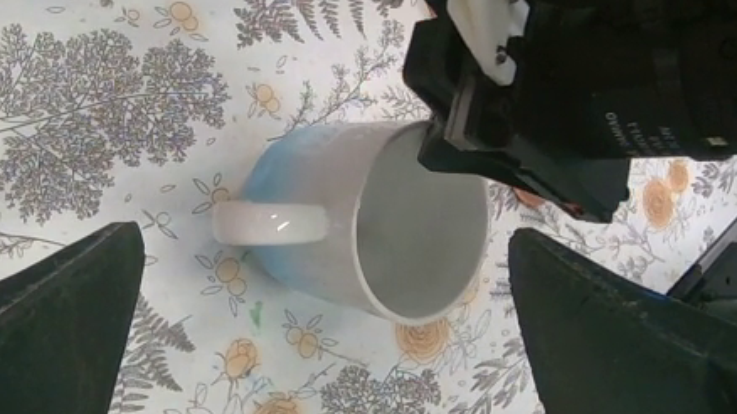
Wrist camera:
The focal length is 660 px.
**At what distance from the camera does the white mug located at (x=340, y=214) appear (cm)?**
I'd estimate 25.7 centimetres.

**How long is the white mug located at (x=340, y=214), measured along its longest visible side (cm)?**
It's 11.7 centimetres long.

**Does the white mug located at (x=340, y=214) measure less than 13 centimetres from side to side? (yes/no)**
yes

